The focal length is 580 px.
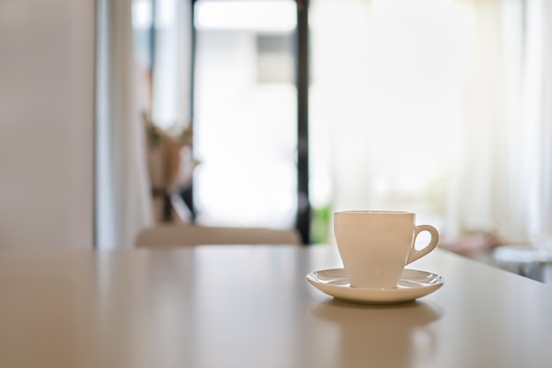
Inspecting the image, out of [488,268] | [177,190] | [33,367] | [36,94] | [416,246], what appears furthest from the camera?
[177,190]

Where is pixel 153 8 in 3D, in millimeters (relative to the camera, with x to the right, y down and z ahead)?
(-759, -1091, 3627)

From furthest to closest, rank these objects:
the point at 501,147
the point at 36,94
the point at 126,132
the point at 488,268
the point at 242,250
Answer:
the point at 501,147 → the point at 126,132 → the point at 36,94 → the point at 242,250 → the point at 488,268

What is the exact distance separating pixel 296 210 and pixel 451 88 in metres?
1.44

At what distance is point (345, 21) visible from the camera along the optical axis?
4141 mm

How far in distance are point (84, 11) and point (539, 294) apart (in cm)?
224

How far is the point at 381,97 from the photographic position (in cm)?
416

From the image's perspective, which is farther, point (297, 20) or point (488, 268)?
point (297, 20)

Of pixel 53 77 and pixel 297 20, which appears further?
pixel 297 20

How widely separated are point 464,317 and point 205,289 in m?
0.29

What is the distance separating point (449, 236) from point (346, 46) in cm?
154

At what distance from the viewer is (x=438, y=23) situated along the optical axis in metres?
4.27

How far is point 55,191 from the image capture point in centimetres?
204

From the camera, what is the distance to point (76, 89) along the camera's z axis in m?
2.30

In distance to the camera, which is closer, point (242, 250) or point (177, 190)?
point (242, 250)

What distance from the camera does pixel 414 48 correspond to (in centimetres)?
422

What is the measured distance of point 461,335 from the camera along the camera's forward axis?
1.50ft

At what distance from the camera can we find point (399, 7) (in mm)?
4238

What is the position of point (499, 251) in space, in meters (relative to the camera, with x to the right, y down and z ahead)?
(1.26, 0.38, 3.29)

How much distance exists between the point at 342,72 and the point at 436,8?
2.88 feet

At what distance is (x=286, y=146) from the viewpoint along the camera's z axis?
161 inches

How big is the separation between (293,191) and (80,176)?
6.33ft

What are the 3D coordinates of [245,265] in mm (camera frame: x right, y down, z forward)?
(-48, 127, 915)
